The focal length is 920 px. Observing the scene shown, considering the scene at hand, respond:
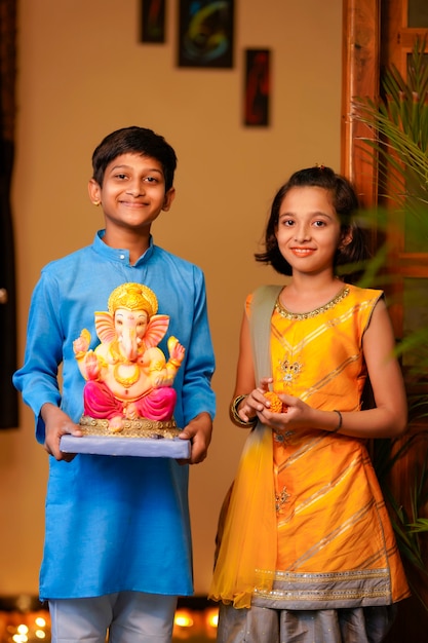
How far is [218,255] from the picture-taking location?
4113mm

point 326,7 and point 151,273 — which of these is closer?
point 151,273

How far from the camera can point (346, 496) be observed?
227cm

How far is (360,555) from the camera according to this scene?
2.26 m

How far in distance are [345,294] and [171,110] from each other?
1960 millimetres

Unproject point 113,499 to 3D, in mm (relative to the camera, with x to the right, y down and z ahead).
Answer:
(-230, 407, 2115)

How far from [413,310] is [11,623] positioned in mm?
2082

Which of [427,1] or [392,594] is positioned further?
[427,1]

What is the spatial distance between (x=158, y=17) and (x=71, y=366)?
7.88ft

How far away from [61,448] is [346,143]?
4.64ft

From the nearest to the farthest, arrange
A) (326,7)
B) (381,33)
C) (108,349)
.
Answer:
(108,349)
(381,33)
(326,7)

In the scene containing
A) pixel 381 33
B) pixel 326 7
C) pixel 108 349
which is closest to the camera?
pixel 108 349

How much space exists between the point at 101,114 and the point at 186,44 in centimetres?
49

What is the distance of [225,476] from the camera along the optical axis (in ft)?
13.6

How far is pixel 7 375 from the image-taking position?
12.7ft

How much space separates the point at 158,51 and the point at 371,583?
8.76ft

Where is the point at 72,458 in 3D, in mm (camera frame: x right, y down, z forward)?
(-312, 302, 2039)

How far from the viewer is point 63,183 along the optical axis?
4.11 m

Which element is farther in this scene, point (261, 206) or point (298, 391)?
point (261, 206)

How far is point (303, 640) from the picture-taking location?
2.23 m

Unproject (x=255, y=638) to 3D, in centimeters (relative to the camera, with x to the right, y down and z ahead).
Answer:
(10, 76, 223)

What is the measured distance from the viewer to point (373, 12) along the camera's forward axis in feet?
9.28

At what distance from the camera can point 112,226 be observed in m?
2.24
